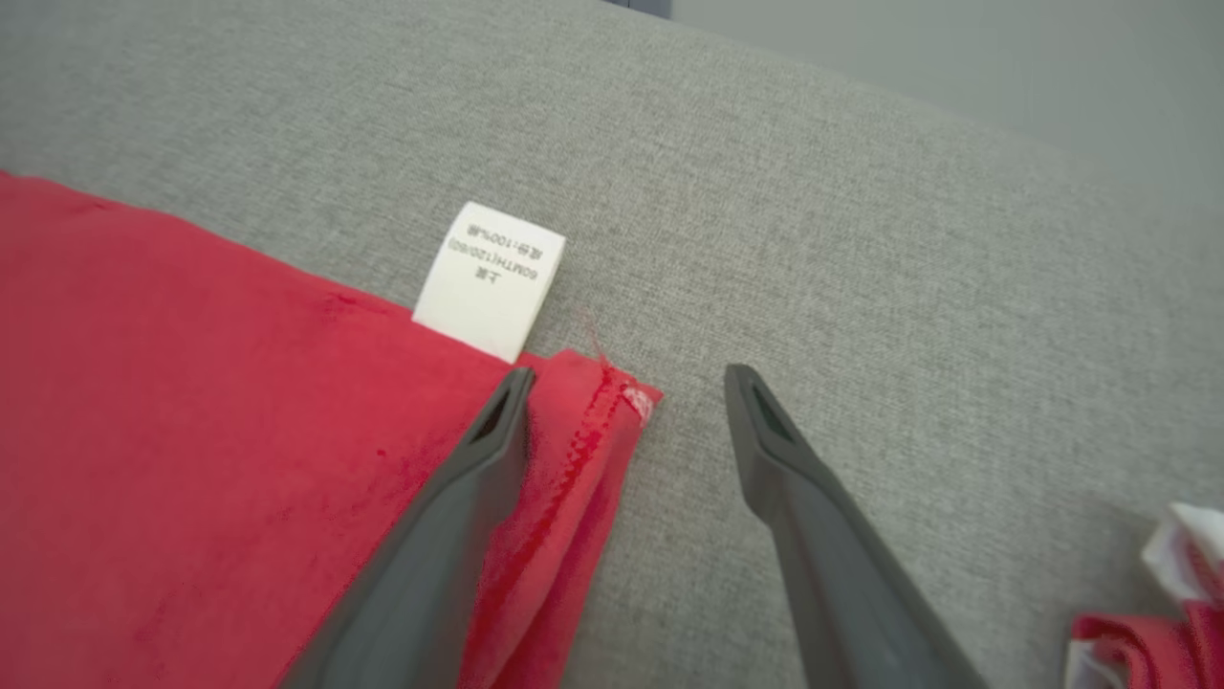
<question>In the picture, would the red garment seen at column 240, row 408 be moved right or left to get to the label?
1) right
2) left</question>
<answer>1</answer>
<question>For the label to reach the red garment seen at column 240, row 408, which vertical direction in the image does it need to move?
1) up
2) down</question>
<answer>2</answer>
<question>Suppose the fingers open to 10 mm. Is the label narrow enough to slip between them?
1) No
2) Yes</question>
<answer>1</answer>
